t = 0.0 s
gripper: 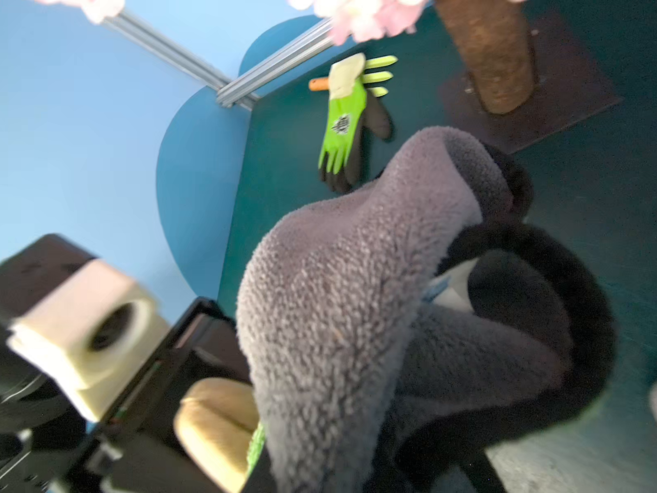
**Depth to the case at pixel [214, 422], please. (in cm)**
11.0

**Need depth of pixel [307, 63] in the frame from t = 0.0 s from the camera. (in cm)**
63.4

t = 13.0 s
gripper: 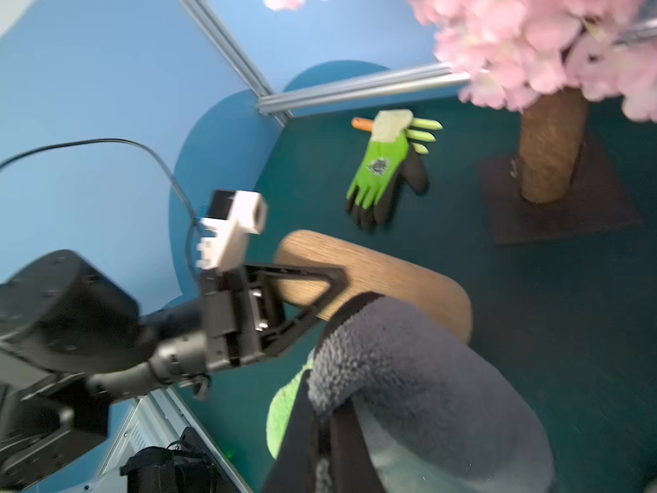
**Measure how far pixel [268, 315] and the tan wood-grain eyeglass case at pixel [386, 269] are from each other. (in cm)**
9.7

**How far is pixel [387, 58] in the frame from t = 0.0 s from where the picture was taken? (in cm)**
48.8

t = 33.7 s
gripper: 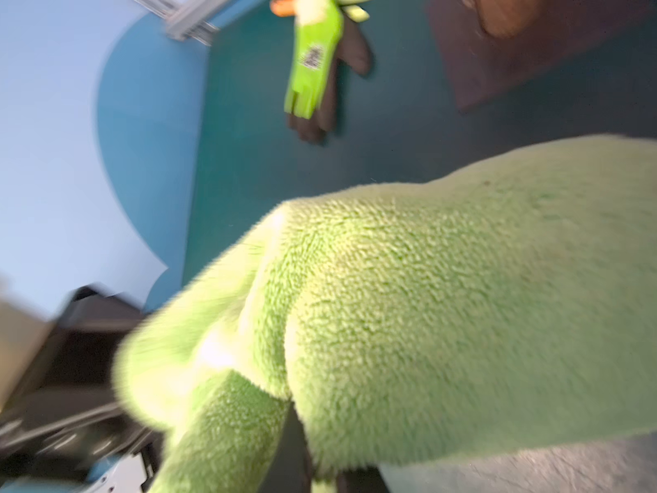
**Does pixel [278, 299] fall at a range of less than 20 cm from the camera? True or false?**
true

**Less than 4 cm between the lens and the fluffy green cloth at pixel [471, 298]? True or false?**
false

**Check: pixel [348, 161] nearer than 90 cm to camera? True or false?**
true

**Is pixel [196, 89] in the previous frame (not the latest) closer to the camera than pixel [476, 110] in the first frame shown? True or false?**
false

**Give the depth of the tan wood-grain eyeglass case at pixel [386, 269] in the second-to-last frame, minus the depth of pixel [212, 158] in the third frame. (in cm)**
-41.1

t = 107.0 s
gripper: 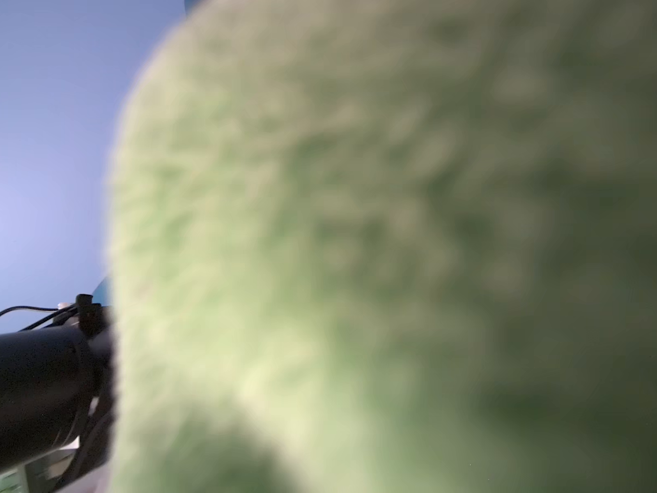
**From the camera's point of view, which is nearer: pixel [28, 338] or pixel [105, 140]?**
pixel [28, 338]

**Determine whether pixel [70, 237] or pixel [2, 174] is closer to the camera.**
pixel [2, 174]

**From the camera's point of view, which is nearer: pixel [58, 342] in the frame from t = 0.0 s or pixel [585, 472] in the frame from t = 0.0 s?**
pixel [58, 342] in the frame from t = 0.0 s

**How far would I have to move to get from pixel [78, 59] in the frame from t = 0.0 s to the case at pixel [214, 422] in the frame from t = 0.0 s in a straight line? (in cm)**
78.3

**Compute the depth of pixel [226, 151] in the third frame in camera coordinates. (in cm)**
59.5

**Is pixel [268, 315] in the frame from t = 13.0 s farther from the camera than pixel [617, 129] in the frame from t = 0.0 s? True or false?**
false

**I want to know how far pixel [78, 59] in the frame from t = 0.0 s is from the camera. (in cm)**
53.9

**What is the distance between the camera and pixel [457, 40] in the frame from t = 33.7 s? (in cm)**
31.6

